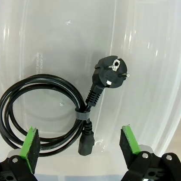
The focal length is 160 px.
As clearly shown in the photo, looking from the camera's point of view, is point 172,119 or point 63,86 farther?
point 172,119

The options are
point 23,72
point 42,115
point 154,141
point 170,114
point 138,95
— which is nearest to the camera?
point 23,72

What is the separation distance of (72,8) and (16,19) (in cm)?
7.3

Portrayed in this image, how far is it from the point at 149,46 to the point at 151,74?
0.048 metres

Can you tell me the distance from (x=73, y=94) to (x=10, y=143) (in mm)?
111

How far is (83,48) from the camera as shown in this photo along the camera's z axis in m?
0.203

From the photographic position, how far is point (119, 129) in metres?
0.276

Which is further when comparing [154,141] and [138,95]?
[154,141]

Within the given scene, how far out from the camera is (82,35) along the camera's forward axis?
0.197 meters

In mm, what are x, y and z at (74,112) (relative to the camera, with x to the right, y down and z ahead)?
(-25, 33, 233)

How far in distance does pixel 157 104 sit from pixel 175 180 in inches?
8.38

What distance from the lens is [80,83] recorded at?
0.219 m

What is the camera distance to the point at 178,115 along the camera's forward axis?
29.5cm

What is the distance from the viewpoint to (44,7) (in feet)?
0.569

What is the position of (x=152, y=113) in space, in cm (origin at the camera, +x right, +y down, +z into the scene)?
(11.8, 4.2, 27.7)

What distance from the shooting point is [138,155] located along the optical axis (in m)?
0.100

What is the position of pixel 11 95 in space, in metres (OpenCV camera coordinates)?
(-0.097, 0.007, 0.177)

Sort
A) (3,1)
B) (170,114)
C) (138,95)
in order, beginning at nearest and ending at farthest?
(3,1)
(138,95)
(170,114)

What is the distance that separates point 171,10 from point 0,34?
0.845 feet

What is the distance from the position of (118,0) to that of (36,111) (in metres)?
0.198

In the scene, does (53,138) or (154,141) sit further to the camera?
(154,141)

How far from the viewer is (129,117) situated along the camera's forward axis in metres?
0.269

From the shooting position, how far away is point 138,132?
288 mm
